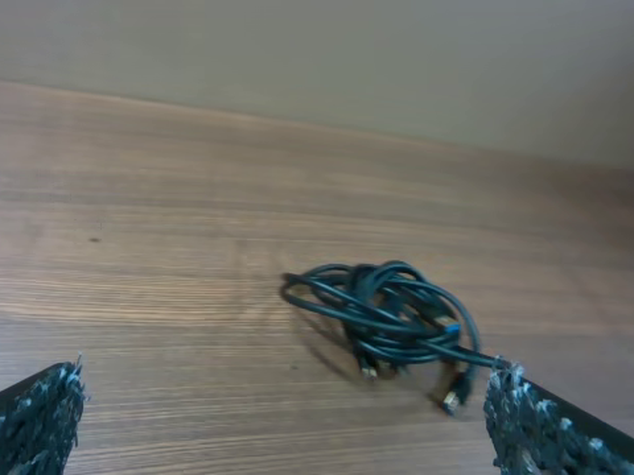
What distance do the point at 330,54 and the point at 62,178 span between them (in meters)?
0.378

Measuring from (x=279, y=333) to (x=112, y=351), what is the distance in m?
0.117

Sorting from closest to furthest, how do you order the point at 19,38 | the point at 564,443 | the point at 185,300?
1. the point at 564,443
2. the point at 185,300
3. the point at 19,38

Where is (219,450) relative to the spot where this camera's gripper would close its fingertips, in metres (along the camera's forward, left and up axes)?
(0.150, 0.050, -0.090)

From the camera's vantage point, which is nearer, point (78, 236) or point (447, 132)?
point (78, 236)

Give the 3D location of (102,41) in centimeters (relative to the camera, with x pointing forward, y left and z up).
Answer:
(51.6, 26.8, 24.5)

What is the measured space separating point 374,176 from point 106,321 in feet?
1.226

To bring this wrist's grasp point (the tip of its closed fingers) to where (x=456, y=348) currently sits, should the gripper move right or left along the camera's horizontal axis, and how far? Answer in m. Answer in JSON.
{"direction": "right", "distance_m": 0.107}

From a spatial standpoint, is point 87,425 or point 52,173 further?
point 52,173

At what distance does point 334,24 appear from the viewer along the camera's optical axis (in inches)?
22.16

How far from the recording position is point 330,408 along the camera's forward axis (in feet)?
0.937

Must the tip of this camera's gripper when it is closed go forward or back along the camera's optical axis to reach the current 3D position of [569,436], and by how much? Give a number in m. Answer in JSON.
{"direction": "back", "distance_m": 0.022}

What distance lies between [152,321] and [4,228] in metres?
0.153

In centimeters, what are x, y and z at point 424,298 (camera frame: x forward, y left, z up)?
(36.8, -9.0, -5.2)

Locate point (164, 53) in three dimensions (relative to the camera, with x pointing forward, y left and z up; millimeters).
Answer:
(541, 198, 238)

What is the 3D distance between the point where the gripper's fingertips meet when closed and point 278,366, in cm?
21.4

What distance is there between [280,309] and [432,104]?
0.464 meters

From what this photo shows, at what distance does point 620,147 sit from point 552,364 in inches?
23.60

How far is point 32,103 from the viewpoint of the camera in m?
0.488

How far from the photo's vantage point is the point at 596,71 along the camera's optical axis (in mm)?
684

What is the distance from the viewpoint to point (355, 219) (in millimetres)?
470

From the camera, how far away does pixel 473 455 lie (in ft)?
0.942

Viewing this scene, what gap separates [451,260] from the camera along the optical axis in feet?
1.497

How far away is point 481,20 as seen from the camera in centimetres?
59.8

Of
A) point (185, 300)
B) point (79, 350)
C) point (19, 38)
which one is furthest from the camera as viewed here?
point (19, 38)

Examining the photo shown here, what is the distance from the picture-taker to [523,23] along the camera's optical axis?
0.612m
